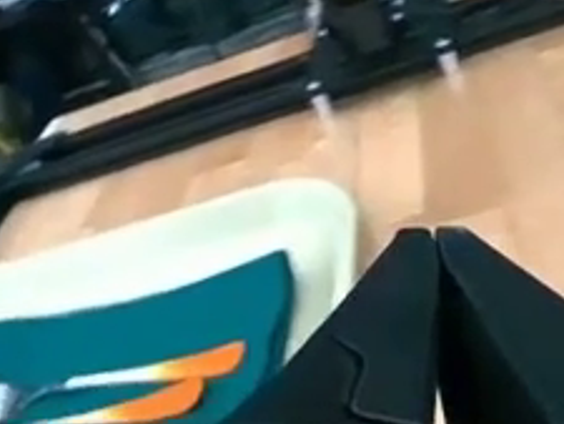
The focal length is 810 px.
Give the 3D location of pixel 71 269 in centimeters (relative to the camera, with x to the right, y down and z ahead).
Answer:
(-14.5, 3.9, 58.0)

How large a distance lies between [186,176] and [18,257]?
147 mm

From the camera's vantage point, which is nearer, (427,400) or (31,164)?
(427,400)

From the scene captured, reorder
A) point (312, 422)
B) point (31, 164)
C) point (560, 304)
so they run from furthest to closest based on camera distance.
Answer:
point (31, 164) > point (560, 304) > point (312, 422)

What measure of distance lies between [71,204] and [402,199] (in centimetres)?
32.5

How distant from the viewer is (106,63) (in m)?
2.14

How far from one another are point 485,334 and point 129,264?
499mm

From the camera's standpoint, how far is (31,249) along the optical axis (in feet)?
2.20

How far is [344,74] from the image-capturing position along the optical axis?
2.125ft

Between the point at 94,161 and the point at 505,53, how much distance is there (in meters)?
0.37

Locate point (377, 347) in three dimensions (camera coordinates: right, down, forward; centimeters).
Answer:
(0.9, 1.2, 7.3)

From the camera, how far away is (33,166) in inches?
30.49

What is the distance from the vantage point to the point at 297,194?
0.52 meters

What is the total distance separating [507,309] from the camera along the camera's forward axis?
0.08 metres

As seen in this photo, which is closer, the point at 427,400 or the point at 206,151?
the point at 427,400

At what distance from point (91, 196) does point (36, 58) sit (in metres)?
1.60

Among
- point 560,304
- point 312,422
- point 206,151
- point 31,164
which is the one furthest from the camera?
point 31,164

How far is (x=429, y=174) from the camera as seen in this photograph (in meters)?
0.52

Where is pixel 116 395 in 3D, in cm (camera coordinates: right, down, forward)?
(-8.8, 9.7, 45.2)

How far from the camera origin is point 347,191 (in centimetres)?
54.2

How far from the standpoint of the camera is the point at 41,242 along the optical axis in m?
0.67

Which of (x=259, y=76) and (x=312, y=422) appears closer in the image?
(x=312, y=422)
